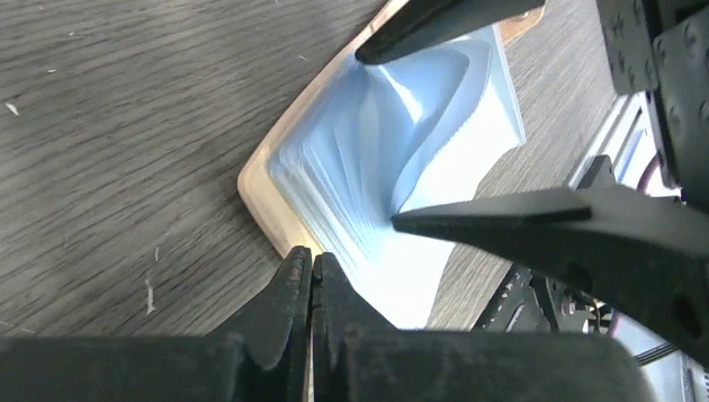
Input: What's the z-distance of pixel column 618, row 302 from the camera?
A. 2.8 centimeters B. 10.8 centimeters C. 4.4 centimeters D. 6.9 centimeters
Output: B.
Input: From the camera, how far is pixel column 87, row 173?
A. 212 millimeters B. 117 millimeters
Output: B.
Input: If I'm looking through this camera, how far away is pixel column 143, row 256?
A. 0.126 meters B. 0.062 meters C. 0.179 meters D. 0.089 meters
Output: A.
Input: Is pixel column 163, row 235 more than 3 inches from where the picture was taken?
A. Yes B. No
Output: A.
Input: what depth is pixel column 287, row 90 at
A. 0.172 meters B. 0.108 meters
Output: A.
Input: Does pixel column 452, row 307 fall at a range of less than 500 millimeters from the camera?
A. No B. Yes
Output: B.
